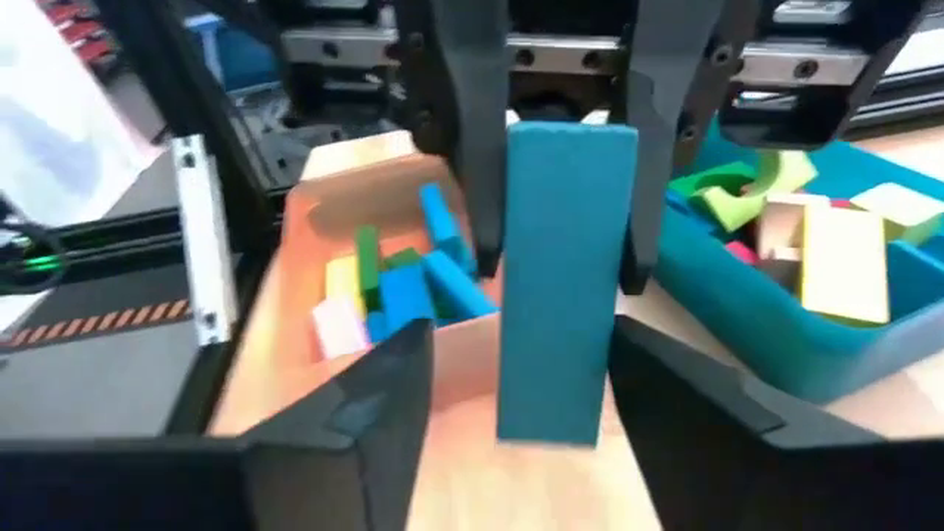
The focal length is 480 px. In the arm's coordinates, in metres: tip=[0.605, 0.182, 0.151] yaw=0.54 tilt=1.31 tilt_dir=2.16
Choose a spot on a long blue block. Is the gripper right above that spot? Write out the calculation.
Long blue block: pixel (556, 280)
Spot straight below the gripper: (516, 344)
Error right in the picture ≈ 0.010 m
Error up in the picture ≈ 0.002 m
Picture right, in the arm's axes = (cos(yaw), sin(yaw)) = (cos(0.54), sin(0.54)) = (0.858, 0.514)
Picture up, in the arm's axes = (-sin(yaw), cos(yaw)) = (-0.514, 0.858)
Move = error right × picture right + error up × picture up = 0.010 × (0.858, 0.514) + 0.002 × (-0.514, 0.858) = (0.008, 0.007) m
Goal = tip + move = (0.605, 0.182) + (0.008, 0.007) = (0.613, 0.189) m
Distance to move = √(0.008² + 0.007²) = 0.011 m
Lined up (within 0.02 m)? 0.011 < 0.02, so yes
